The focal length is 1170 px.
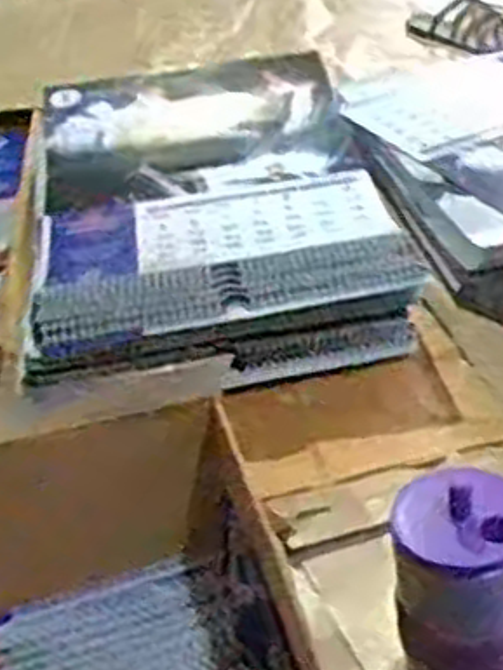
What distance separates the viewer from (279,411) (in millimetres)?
1168

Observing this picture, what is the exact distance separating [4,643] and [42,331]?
325 millimetres

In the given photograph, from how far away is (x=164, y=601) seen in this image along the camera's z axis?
90.6 centimetres

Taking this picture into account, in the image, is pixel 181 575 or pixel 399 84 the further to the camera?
pixel 399 84

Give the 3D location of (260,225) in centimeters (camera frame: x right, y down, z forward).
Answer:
(1.0, -12.5, 133.7)

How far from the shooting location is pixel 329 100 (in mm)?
1574

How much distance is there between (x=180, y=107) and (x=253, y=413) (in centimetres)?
59.0

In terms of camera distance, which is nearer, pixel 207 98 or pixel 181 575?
pixel 181 575

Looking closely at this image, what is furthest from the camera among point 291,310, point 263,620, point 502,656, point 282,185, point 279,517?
point 282,185

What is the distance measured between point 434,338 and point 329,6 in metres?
1.10

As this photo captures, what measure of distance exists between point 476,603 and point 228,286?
57.8cm

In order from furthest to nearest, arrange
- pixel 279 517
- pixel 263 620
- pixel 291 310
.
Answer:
1. pixel 291 310
2. pixel 279 517
3. pixel 263 620

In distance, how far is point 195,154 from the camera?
1466 mm

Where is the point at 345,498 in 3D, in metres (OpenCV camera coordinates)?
(0.083, 0.144, 1.033)

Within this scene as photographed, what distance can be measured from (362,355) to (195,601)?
36.3 centimetres

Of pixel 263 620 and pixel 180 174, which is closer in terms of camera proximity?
pixel 263 620

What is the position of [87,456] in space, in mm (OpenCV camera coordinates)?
(-133, 99, 973)

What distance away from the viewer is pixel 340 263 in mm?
1163

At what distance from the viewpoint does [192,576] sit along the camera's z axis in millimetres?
927

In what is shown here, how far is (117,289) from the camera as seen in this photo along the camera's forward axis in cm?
118.5

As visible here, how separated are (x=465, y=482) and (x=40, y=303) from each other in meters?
0.58

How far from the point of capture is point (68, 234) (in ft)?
4.54

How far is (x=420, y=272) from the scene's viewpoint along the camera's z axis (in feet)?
3.84
